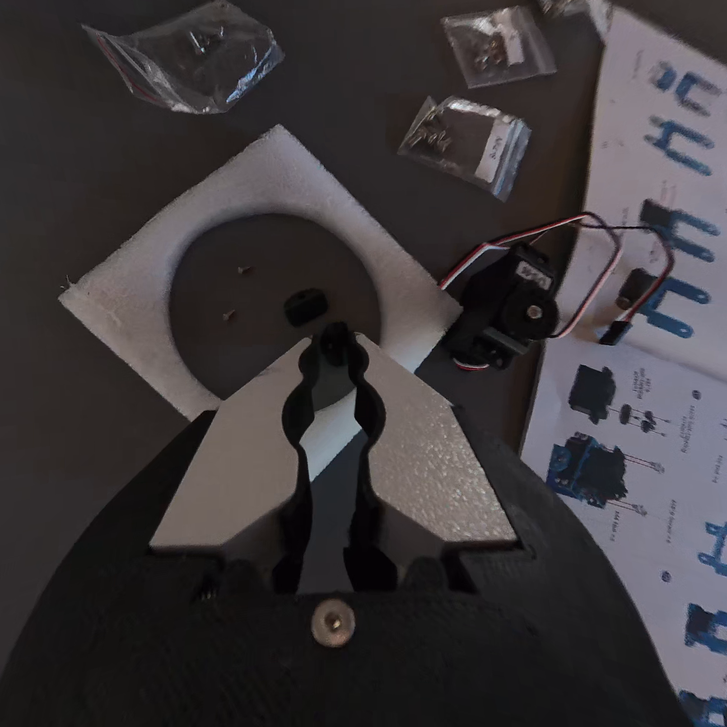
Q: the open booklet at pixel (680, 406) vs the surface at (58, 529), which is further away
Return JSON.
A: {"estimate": "open booklet at pixel (680, 406)"}
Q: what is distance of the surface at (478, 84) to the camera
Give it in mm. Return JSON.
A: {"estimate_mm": 204}
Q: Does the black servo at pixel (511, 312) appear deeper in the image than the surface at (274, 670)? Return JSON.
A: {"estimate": true}
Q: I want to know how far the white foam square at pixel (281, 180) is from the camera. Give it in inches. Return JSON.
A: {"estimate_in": 6.2}
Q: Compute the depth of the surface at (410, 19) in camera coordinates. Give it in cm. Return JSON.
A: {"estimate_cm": 19.8}
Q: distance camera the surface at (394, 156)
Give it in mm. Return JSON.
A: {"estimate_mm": 186}
